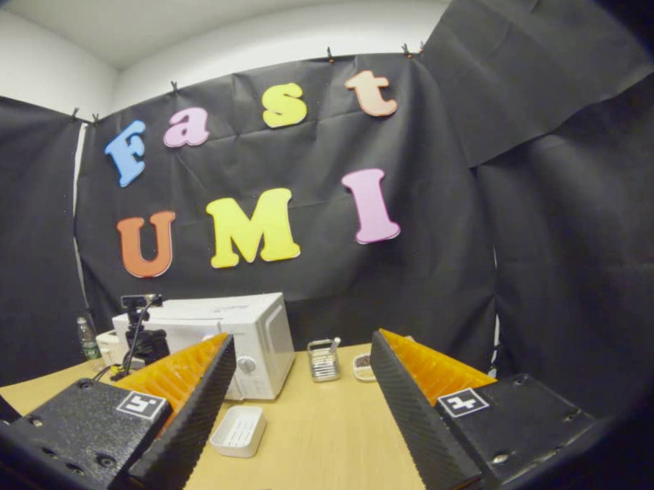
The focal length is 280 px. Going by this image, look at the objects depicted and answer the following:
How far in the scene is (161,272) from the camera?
0.97 m

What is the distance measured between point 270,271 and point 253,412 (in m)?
0.62

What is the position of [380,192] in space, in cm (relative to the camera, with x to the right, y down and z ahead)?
(20.1, -21.7, 97.8)

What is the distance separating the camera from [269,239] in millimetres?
1001

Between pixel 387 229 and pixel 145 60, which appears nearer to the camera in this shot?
pixel 387 229

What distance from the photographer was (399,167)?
96.1 cm

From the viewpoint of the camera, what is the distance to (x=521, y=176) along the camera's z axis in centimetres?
67.1

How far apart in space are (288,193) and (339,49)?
954 mm

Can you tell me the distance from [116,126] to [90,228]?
0.60 meters

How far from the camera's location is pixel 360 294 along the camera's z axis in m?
0.98

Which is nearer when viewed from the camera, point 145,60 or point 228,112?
point 228,112

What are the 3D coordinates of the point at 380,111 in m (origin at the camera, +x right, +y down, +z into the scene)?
(0.236, -0.611, 0.984)

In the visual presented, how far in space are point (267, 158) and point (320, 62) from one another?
2.051ft

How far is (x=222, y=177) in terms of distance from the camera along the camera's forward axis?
1.01 meters

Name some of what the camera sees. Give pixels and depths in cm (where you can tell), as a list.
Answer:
- white tray [238, 431]: 37.5 cm
- microwave oven [246, 333]: 53.8 cm
- counter [306, 445]

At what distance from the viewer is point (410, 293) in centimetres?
96.7

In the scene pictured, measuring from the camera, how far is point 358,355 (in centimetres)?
75.2

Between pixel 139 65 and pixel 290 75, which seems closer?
pixel 290 75
